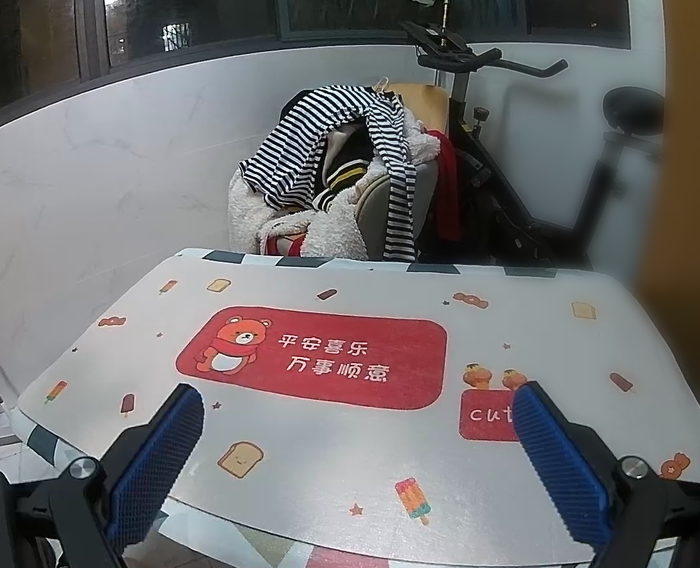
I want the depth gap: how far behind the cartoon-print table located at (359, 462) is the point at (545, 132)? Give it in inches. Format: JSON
{"estimate_in": 32.7}
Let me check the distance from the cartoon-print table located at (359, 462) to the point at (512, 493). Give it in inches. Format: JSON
{"estimate_in": 6.2}
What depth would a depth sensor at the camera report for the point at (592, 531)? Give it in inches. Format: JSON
{"estimate_in": 2.3}
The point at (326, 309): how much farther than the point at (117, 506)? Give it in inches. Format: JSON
{"estimate_in": 22.0}
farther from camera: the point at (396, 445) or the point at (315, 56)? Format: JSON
{"estimate": "point at (315, 56)"}
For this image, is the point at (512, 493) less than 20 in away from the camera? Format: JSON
{"estimate": true}
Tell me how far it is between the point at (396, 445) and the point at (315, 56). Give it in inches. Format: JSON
{"estimate_in": 52.8}
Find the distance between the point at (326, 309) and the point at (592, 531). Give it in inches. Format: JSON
{"estimate_in": 22.4}
